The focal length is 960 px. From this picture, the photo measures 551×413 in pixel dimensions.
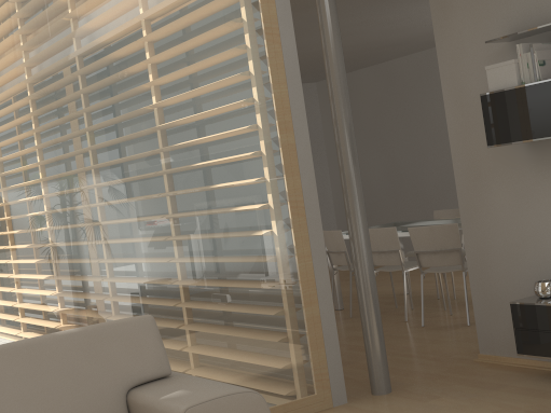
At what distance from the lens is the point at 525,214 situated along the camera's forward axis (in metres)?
5.66

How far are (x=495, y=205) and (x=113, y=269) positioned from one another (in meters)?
2.41

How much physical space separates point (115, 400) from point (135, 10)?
2138 mm

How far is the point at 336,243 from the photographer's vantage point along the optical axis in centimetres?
885

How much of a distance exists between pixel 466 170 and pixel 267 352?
1.78m

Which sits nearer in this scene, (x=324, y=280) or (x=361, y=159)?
(x=324, y=280)

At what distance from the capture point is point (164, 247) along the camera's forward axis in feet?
16.5

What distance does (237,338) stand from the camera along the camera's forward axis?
5.24 metres

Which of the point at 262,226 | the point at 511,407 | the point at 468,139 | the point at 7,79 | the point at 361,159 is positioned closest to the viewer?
the point at 7,79

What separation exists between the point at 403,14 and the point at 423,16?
0.38 m

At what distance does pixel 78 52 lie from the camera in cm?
485

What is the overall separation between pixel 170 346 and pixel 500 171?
89.2 inches

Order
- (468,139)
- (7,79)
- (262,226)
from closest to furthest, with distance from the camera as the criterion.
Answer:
1. (7,79)
2. (262,226)
3. (468,139)

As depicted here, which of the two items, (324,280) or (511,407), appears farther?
(324,280)

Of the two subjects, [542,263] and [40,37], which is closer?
[40,37]

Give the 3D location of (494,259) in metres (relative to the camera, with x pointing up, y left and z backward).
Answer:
(-0.33, -1.36, -5.95)

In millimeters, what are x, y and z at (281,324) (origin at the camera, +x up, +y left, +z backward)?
(-658, -37, -5382)

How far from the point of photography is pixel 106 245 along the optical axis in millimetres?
4878

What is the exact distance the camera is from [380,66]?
12.7 meters

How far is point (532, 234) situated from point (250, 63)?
1.94m

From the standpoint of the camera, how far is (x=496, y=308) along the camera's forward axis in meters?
5.99

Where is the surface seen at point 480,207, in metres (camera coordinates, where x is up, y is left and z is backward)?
(-0.01, -1.29, -5.99)

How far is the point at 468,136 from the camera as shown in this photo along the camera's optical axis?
19.7 feet
